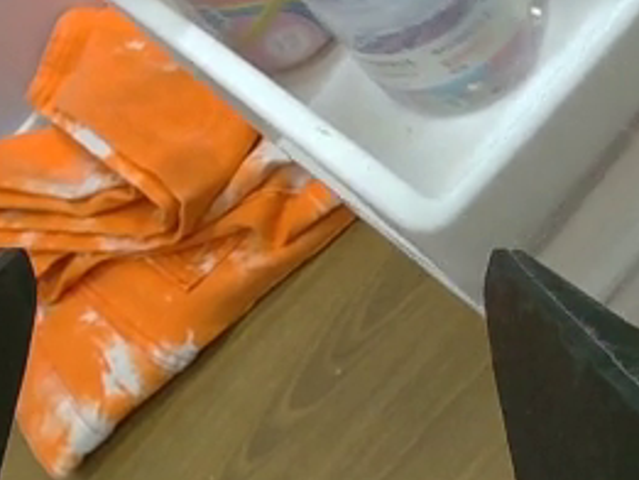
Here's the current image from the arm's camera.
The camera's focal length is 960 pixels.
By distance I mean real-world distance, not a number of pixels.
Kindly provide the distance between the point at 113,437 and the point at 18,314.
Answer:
Around 44.0 centimetres
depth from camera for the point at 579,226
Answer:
Around 27.3 centimetres
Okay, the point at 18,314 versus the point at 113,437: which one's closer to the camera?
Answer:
The point at 18,314
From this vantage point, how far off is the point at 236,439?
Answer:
Around 52.3 centimetres
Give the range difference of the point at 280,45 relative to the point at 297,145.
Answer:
Around 5.0 centimetres
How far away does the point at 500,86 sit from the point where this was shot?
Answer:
Around 27.5 centimetres
